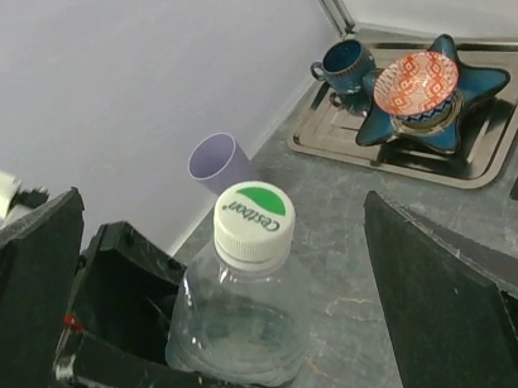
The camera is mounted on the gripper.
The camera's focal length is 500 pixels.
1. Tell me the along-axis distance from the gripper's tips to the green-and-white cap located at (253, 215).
20 millimeters.
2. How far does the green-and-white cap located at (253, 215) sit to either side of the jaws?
Right: 11 millimeters.
